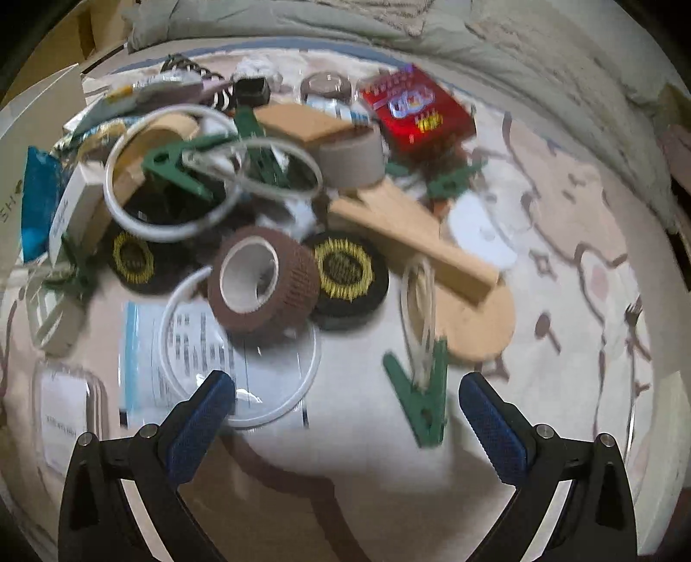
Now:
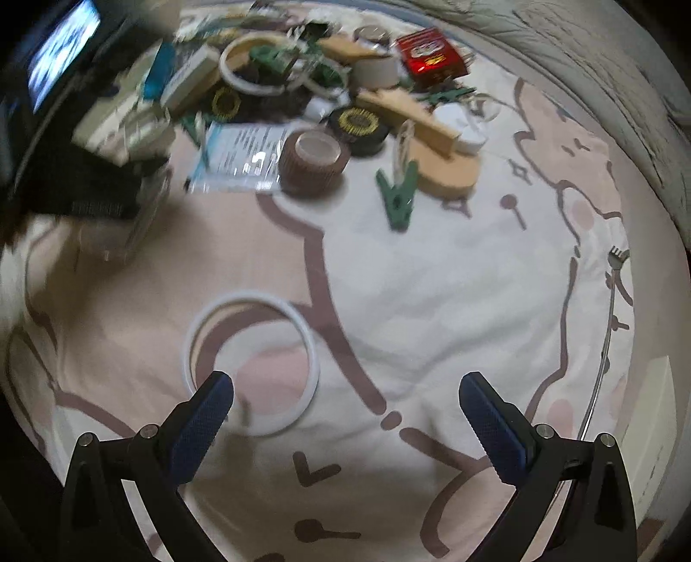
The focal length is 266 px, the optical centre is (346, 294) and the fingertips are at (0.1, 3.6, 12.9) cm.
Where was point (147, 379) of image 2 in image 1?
out of view
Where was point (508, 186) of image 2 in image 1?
[538, 299]
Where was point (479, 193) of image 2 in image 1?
[515, 334]
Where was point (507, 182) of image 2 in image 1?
[536, 293]
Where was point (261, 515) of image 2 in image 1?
out of view
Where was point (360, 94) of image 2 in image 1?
[334, 205]
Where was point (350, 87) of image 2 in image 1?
[315, 192]
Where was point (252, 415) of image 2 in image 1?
out of view
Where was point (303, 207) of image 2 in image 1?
[290, 447]
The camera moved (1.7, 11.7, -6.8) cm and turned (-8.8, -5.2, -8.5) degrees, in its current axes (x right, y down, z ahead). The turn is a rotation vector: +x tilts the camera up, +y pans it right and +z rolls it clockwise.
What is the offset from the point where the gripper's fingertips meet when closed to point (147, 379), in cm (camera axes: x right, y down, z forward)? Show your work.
Match in image 1: out of view, so can't triangulate
Depth ≈ 12.9 cm
Right of the camera ≈ -12.8 cm
Down from the camera ≈ 5.5 cm
From the fingertips = (right, down, depth) − fingertips = (-12.8, 5.5, 12.9) − (0.1, 3.6, 12.9) = (-12.9, 1.9, 0.0) cm
Between the fingers? no
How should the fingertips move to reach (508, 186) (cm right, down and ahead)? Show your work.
Match in image 1: (538, 299)
Lens distortion: too large to triangulate
Depth ≈ 20.6 cm
Right of the camera ≈ 15.6 cm
Down from the camera ≈ -10.4 cm
From the fingertips = (right, down, depth) − fingertips = (15.6, -10.4, 20.6) − (0.1, 3.6, 12.9) = (15.5, -14.0, 7.7) cm
Between the fingers? no
